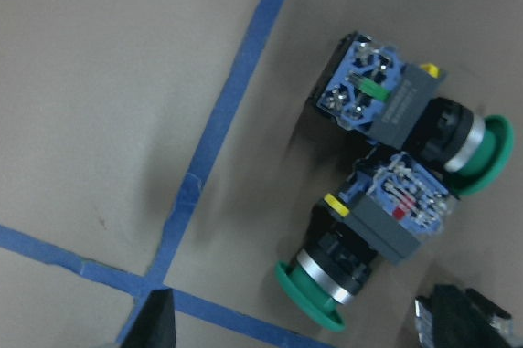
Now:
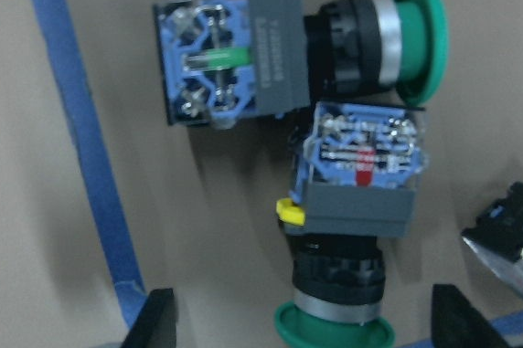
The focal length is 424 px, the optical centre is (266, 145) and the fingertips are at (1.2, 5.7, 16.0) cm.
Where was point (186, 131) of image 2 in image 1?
[301, 110]
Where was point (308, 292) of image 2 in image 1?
[314, 258]
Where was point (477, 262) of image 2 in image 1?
[412, 323]
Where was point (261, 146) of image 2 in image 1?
[337, 152]
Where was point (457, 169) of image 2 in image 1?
[442, 253]
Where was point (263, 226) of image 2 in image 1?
[302, 202]
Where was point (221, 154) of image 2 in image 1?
[311, 140]
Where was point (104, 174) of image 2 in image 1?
[234, 101]
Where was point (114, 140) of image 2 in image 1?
[256, 85]
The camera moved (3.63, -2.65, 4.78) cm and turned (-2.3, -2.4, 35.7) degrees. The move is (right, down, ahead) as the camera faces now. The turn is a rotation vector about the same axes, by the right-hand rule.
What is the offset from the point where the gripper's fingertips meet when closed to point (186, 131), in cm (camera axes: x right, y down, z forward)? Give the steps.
Match in image 1: (301, 110)
Lens distortion: small
With the camera's turn undone = (301, 110) rotated by (2.3, 2.4, -35.7) degrees = (286, 74)
Parallax in x = 286 - 186 = 100 px
Pixels from centre = 286 - 266 = 20 px
Depth = (focal length * move right - pixels from centre * move ahead) / parallax = (424 * 3.63 - 20 * 4.78) / 100 = (1539.12 - 95.6) / 100 = 1443.52 / 100 = 14.4 cm
Right of the camera = (x - centre x) * depth / focal length = (186 - 266) * 14.4 / 424 = -2.7 cm
Down from the camera = (y - centre y) * depth / focal length = (131 - 145) * 14.4 / 424 = -0.5 cm
Offset = (right, down, depth) - fingertips = (-2.7, -0.5, 14.4) - (1.2, 5.7, 16.0) = (-3.9, -6.2, -1.6) cm
If I closed now, would that point be between the fingertips? no
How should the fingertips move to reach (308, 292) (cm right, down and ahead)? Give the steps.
Match in image 1: (314, 258)
Lens distortion: small
With the camera's turn undone = (314, 258) rotated by (2.3, 2.4, -35.7) degrees = (383, 187)
Parallax in y = 187 - 292 = -105 px
Pixels from centre = 187 - 145 = 42 px
Depth = (focal length * move down - pixels from centre * move ahead) / parallax = (424 * (-2.65) - 42 * 4.78) / (-105) = (-1123.6 - 200.76) / (-105) = -1324.36 / (-105) = 12.6 cm
Right of the camera = (x - centre x) * depth / focal length = (308 - 266) * 12.6 / 424 = 1.2 cm
Down from the camera = (y - centre y) * depth / focal length = (292 - 145) * 12.6 / 424 = 4.4 cm
Offset = (right, down, depth) - fingertips = (1.2, 4.4, 12.6) - (1.2, 5.7, 16.0) = (0.0, -1.3, -3.4) cm
If I closed now, would that point be between the fingertips? maybe
